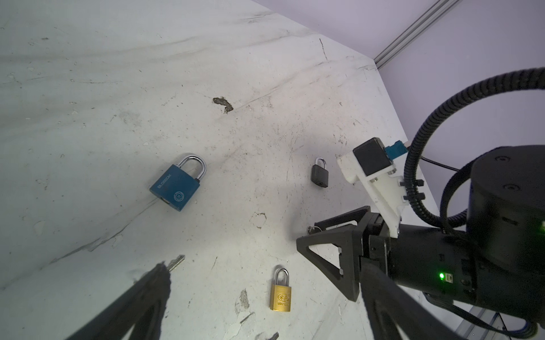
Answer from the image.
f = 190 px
- The dark padlock at pixel <174, 188> sideways from the fingers: how far (cm)? Answer in a sentence.
- Taken left-right from the claw, the dark padlock at pixel <174, 188> is located 10 cm to the left.
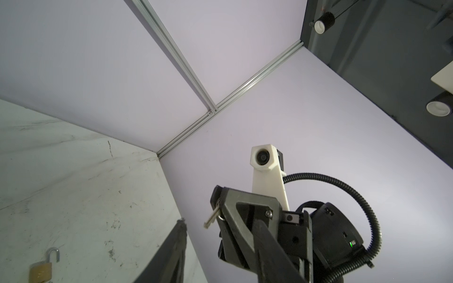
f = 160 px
- The brass padlock at pixel <40, 271> sideways from the fingers: how far (cm)? Answer in a sentence.
- Taken left-right from the claw, the brass padlock at pixel <40, 271> is located 30 cm to the left.
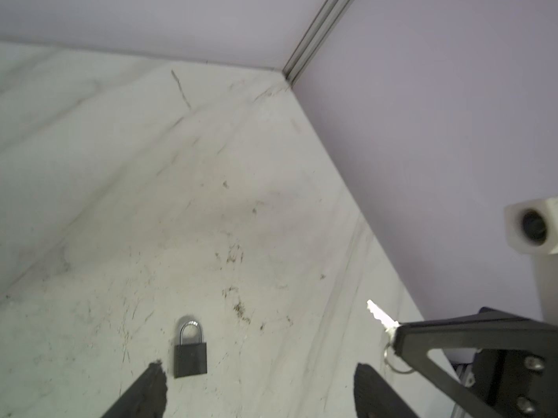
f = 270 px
- The dark padlock at pixel <190, 354> sideways from the fingers: how far (cm)? Answer in a sentence.
- Taken left-right from the claw, the dark padlock at pixel <190, 354> is located 7 cm to the left.
